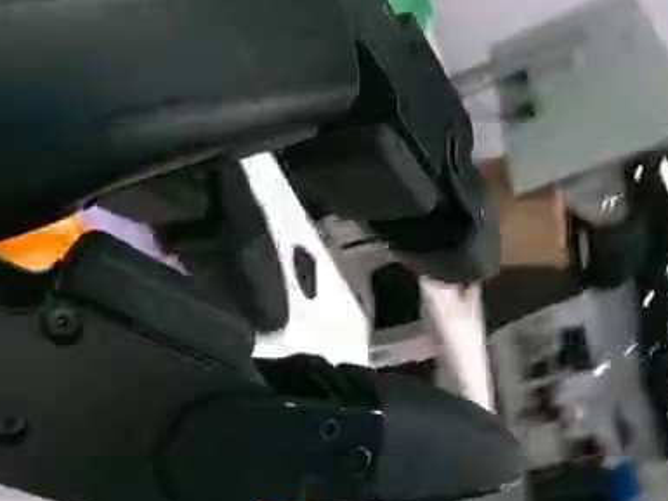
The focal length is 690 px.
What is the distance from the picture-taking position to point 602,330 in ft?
14.968

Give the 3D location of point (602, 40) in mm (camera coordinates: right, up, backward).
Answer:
(587, 460, -1486)

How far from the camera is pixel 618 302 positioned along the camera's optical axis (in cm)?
454.7

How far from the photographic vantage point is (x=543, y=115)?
141.8cm

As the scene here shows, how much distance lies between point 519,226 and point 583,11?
632 mm

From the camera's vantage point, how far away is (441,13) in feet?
7.149

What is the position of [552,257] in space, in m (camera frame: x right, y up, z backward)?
(0.425, -0.014, -1.311)

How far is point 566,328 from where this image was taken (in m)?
4.648

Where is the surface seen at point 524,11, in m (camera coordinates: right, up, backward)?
(0.601, 0.755, -2.163)

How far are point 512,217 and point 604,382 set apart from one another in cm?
365.1

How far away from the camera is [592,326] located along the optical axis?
4586 millimetres

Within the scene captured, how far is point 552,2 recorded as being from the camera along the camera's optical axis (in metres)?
2.141

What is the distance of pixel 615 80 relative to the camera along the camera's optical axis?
137.3 centimetres

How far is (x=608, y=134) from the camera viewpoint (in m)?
1.280
